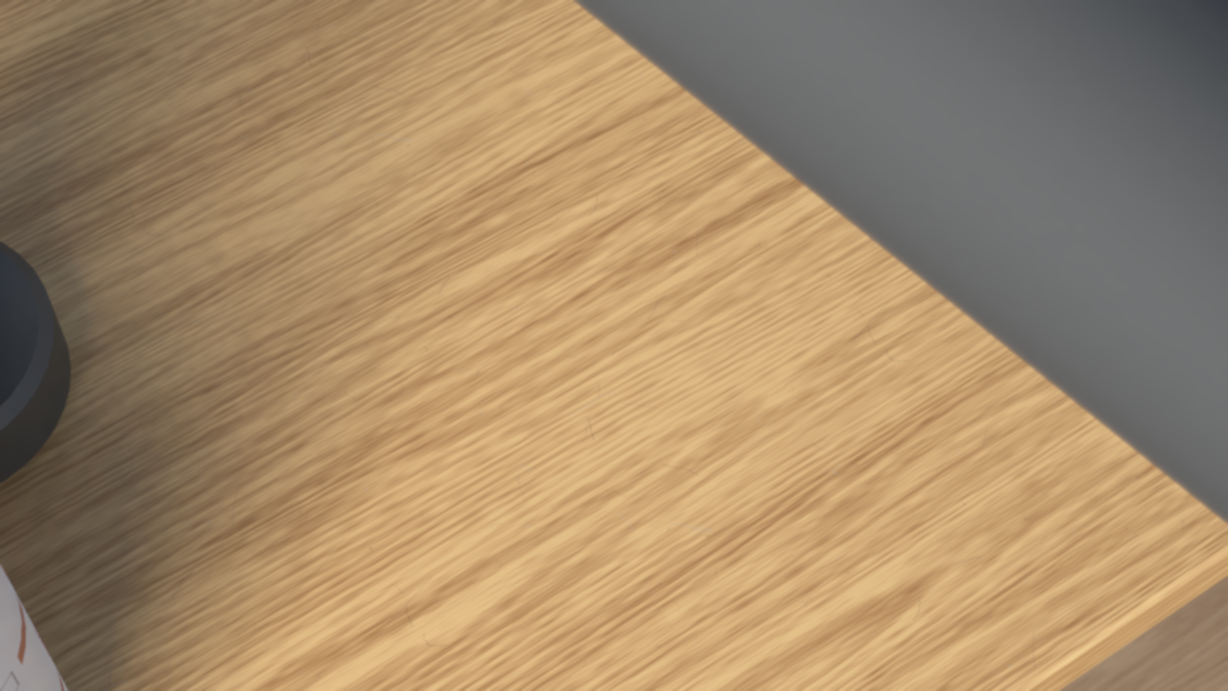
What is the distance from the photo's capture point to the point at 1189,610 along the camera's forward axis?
1.691 meters

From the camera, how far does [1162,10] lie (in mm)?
268

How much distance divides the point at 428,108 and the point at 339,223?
5.5 centimetres

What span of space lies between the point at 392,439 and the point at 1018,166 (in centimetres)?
49.4

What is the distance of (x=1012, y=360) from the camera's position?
76.0 cm

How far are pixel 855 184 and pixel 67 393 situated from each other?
0.512 meters

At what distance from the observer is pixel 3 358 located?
2.354ft

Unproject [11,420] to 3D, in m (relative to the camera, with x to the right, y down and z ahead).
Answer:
(-0.185, 0.023, 0.712)

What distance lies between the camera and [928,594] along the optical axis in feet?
2.358

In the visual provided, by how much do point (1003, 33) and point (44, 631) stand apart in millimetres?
512

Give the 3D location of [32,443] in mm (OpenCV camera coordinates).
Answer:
(-183, 31, 730)

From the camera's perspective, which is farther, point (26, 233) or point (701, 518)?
point (26, 233)

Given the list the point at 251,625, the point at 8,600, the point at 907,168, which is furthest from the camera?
the point at 251,625

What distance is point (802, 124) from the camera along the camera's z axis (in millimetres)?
276

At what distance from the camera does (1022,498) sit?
0.735 m

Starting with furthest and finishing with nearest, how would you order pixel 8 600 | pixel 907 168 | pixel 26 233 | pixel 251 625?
pixel 26 233 → pixel 251 625 → pixel 8 600 → pixel 907 168

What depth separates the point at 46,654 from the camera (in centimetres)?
63.8

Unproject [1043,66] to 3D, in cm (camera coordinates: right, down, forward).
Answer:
(4.9, -3.2, 26.4)

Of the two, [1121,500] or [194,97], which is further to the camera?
[194,97]

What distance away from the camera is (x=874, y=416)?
74.9cm

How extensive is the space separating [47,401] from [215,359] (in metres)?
0.058

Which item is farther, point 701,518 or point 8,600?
point 701,518

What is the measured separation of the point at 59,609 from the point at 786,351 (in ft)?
0.804
